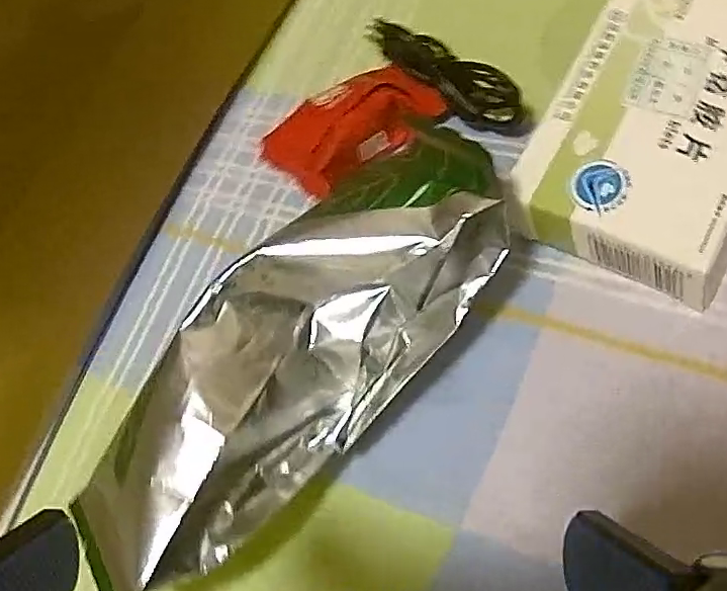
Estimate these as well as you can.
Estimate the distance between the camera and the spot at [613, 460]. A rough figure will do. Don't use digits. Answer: twenty-one centimetres
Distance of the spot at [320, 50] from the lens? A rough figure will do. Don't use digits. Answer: thirty-three centimetres
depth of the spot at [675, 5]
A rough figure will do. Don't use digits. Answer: twenty-four centimetres
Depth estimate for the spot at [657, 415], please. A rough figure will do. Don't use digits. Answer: twenty-one centimetres
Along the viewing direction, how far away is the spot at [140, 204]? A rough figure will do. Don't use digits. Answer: thirty-one centimetres
